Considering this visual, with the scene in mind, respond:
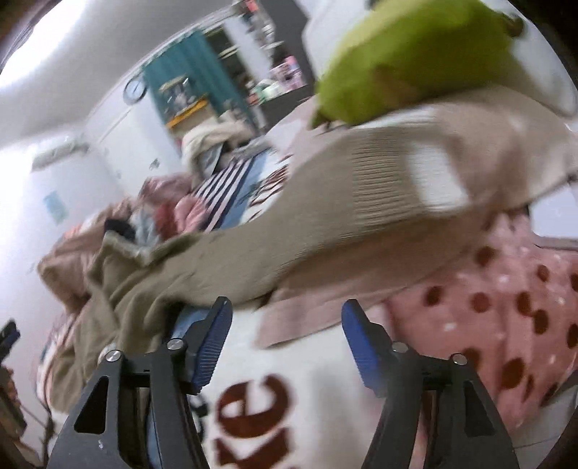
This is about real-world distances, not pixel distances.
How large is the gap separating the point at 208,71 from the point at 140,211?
2.741 meters

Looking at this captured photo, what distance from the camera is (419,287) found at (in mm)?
152

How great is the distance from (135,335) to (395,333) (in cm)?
31.1

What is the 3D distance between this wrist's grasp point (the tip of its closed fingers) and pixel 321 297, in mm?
71

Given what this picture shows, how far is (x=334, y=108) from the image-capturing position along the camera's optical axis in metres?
0.304

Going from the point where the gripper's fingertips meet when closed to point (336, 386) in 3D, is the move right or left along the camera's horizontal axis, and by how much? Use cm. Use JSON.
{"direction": "right", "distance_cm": 3.5}

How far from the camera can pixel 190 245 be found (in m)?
0.468

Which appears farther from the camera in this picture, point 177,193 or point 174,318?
point 177,193

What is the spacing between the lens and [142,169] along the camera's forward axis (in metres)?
2.859

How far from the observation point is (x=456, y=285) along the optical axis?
5.20 inches

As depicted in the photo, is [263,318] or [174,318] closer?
[263,318]

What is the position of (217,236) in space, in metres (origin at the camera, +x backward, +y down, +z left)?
(-0.411, -0.019, 0.125)

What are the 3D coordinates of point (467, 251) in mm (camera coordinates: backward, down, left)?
(-144, 5, -160)

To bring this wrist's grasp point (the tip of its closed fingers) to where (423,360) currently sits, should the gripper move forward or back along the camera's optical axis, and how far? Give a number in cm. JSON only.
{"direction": "back", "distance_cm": 6.5}

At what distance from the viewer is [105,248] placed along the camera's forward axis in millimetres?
463

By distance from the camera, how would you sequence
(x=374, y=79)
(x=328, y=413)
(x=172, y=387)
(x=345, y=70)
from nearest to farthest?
(x=172, y=387), (x=328, y=413), (x=374, y=79), (x=345, y=70)

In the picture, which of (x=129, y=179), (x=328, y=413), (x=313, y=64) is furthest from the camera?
(x=129, y=179)

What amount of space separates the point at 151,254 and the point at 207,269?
0.228 metres

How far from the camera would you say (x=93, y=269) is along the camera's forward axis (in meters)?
0.451

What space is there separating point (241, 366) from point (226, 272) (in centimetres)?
13.4

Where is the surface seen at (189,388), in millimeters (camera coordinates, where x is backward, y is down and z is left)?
(-61, 49, 33)

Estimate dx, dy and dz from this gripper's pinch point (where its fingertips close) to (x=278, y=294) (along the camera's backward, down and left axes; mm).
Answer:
(-83, 11, 6)

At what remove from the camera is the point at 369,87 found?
211 mm

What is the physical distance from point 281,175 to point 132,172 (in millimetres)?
3482

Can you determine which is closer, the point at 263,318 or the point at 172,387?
the point at 172,387

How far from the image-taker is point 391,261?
17.2 cm

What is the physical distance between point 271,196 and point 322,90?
0.891 feet
